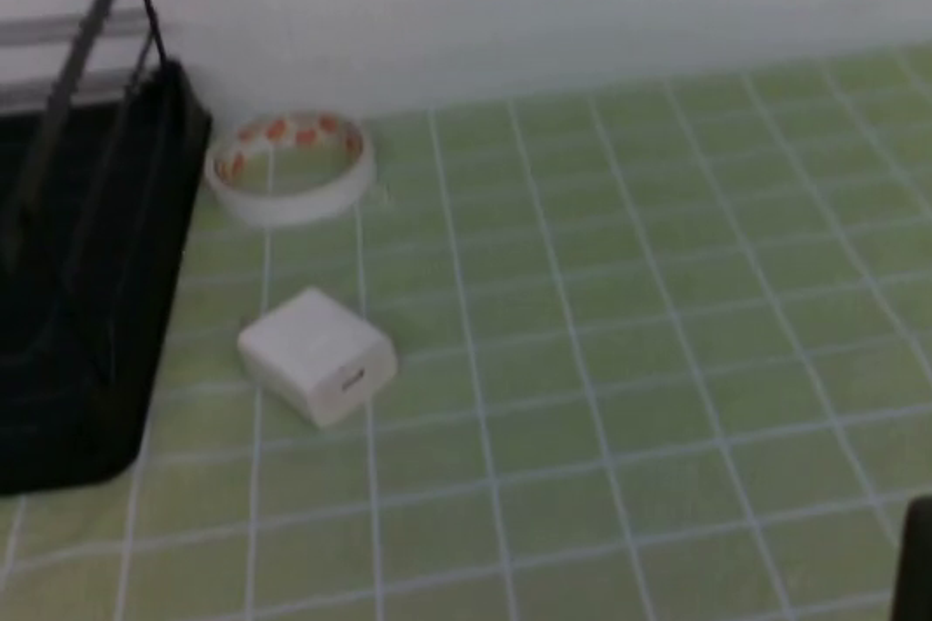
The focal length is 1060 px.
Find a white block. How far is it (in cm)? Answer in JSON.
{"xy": [311, 353], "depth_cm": 45.9}
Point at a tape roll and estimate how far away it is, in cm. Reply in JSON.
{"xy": [262, 136], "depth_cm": 62.3}
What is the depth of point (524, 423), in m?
0.458
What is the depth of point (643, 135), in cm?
62.2
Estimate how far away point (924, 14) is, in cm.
69.2
